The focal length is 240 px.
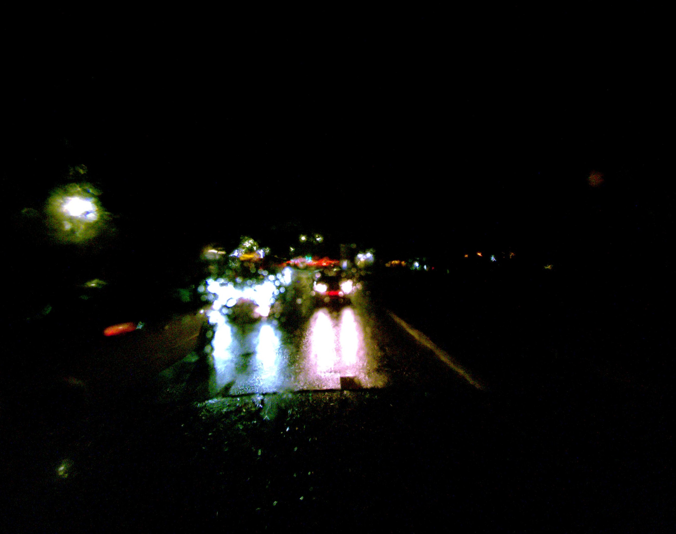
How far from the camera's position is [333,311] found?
10468mm

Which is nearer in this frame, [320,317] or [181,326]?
[181,326]

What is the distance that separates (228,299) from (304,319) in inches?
105

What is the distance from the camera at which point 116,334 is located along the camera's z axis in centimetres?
275

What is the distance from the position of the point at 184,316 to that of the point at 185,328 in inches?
7.6

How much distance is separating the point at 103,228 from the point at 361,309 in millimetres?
13757

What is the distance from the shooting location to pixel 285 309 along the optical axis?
9616 millimetres

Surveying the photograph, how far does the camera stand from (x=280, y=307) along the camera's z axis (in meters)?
10.3

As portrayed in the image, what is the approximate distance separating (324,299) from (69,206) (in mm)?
12129

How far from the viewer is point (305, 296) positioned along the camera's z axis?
533 inches

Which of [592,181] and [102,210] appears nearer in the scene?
[592,181]

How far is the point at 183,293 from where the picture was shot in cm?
410

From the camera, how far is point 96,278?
38.5 ft

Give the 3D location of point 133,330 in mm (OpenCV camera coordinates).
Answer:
(-2233, 664, 2578)

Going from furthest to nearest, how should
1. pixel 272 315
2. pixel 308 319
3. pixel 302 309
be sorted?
pixel 302 309 > pixel 272 315 > pixel 308 319

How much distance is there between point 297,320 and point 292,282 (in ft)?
58.6

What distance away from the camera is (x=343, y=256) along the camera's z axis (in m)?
41.9

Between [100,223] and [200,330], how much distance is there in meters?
12.9

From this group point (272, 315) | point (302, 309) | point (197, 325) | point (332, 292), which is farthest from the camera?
point (332, 292)

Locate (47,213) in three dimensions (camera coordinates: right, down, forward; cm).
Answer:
(-1199, -229, 974)

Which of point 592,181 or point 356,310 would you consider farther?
point 356,310

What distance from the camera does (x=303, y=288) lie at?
18.3 metres

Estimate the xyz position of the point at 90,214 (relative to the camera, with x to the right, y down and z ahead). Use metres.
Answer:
(-12.08, -2.67, 11.53)
